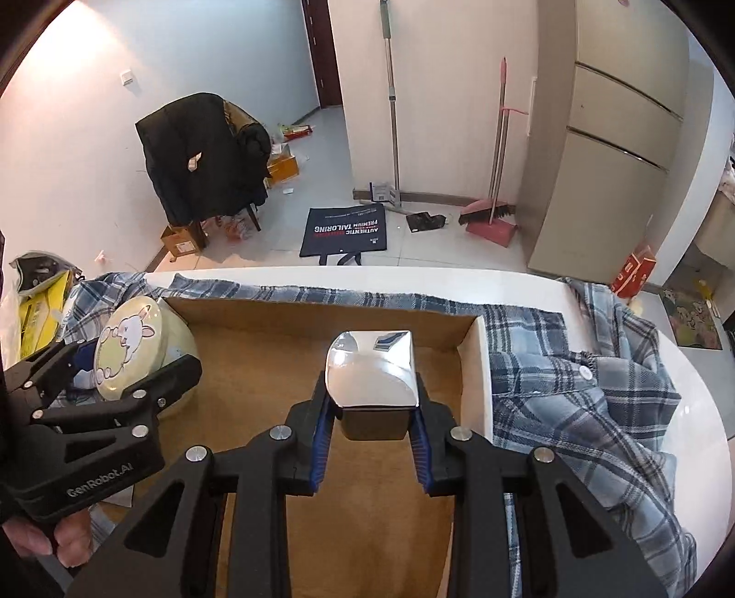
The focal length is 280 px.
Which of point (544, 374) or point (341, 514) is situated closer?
point (341, 514)

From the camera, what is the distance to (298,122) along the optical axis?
9.642 feet

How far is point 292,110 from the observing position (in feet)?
9.00

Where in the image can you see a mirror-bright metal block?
[373,377]

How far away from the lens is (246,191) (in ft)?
4.01

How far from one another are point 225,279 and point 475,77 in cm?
132.9

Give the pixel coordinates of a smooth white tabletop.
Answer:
(703, 405)

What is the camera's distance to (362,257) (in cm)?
131.7

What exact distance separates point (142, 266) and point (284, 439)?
1.99 m

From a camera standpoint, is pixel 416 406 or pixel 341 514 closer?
pixel 416 406

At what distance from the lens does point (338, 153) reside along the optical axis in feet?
6.98

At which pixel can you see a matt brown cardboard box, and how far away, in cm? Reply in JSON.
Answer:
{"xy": [257, 368], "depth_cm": 18.9}

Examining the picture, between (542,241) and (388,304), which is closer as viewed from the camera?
(388,304)

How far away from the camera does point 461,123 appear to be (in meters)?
1.08

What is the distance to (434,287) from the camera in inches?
9.03

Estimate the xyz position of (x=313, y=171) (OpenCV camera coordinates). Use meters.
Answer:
(-0.403, -1.041, 1.967)

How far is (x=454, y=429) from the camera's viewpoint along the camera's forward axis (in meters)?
0.08

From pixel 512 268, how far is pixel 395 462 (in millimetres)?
1270

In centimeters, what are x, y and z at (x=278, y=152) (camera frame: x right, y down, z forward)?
(-66.1, -115.8, 182.6)

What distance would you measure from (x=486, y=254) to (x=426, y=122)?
71.1cm
